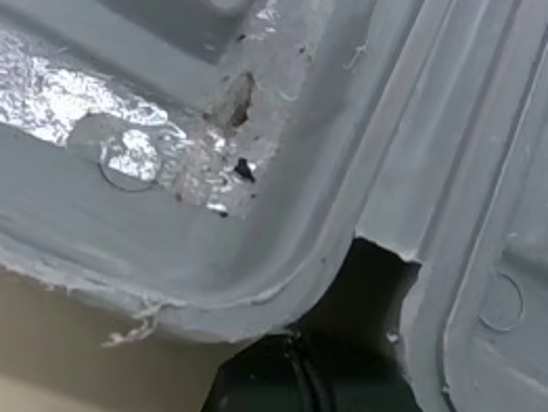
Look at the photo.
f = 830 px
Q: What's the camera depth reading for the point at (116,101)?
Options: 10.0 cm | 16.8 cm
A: 10.0 cm
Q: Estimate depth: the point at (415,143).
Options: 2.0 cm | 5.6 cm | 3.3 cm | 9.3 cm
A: 9.3 cm
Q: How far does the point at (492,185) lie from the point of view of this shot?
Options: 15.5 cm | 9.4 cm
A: 9.4 cm
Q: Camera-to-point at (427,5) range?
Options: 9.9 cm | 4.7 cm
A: 9.9 cm
